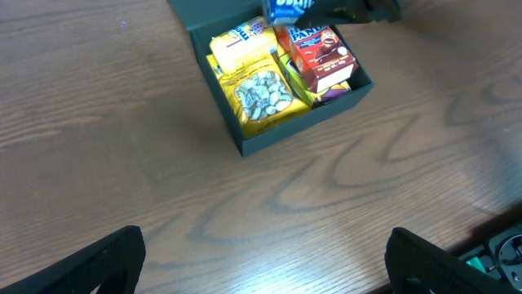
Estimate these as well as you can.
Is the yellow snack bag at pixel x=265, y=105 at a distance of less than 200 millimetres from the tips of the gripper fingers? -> no
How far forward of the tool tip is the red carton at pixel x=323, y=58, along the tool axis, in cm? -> Estimated 29.4 centimetres.
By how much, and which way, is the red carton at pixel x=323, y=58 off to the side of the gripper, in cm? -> Looks like 7.9 centimetres to the right.
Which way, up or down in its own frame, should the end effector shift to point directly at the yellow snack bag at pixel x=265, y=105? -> Go down.
